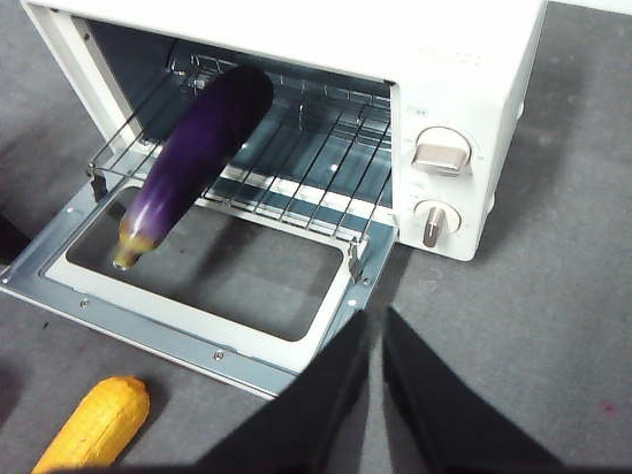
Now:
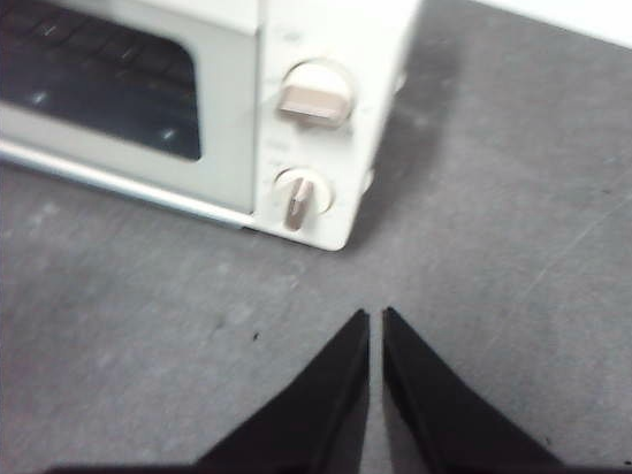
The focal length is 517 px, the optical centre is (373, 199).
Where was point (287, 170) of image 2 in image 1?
[423, 201]
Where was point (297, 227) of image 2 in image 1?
[433, 244]
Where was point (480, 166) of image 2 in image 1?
[604, 179]
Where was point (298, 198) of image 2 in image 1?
[433, 223]
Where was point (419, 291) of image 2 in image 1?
[542, 296]
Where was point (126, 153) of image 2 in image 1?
[306, 190]
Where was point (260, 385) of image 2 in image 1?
hidden
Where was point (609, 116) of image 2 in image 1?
out of view
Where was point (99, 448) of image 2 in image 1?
hidden
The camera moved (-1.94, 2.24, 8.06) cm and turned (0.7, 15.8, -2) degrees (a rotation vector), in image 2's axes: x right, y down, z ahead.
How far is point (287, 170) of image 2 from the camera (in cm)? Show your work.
Match in image 1: (423, 201)
Lens distortion: small
Corrected for the turn = (423, 201) rotated by (-0.7, -15.8, 2) degrees = (279, 207)
Disparity in y = 207 − 170 = 37 px
Pixels from centre = 207 − 199 = 8 px
Depth = (focal length × move down − pixels from centre × move ahead) ÷ disparity = (517 × 2.24 − 8 × 8.06) ÷ 37 = (1158.08 − 64.48) ÷ 37 = 1093.6 ÷ 37 = 29.6 cm
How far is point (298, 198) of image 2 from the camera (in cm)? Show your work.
Match in image 1: (433, 223)
Lens distortion: small
Corrected for the turn = (433, 223) rotated by (-0.7, -15.8, 2) degrees = (288, 229)
Disparity in y = 229 − 198 = 31 px
Pixels from centre = 229 − 199 = 30 px
Depth = (focal length × move down − pixels from centre × move ahead) ÷ disparity = (517 × 2.24 − 30 × 8.06) ÷ 31 = (1158.08 − 241.8) ÷ 31 = 916.28 ÷ 31 = 29.6 cm
